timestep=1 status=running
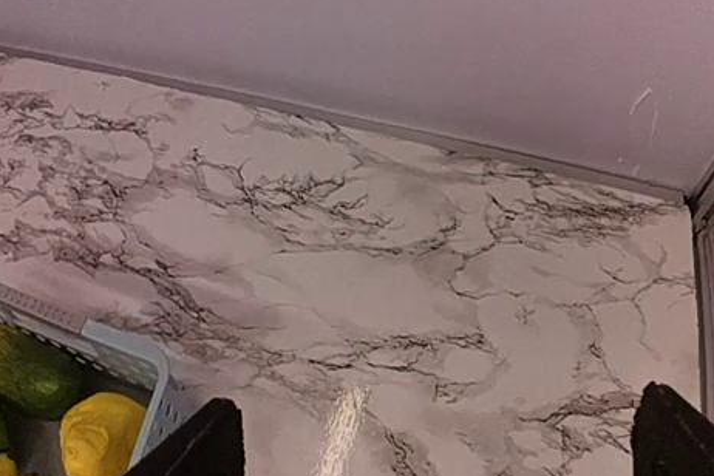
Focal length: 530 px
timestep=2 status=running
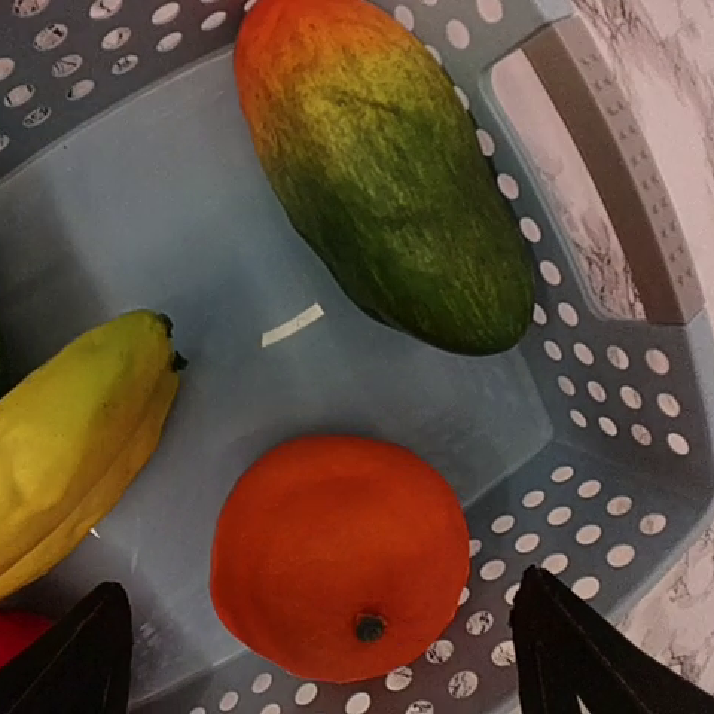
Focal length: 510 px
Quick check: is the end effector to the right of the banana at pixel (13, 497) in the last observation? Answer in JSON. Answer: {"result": true}
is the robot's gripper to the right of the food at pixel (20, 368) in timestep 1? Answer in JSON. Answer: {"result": true}
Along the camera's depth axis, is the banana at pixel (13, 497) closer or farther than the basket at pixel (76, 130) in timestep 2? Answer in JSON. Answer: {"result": "closer"}
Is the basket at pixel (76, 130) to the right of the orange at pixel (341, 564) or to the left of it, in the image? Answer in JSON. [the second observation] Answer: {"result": "left"}
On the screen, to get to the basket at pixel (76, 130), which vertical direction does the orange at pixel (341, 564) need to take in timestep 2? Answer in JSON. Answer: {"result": "up"}
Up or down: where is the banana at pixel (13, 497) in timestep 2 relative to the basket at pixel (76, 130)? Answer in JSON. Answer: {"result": "down"}
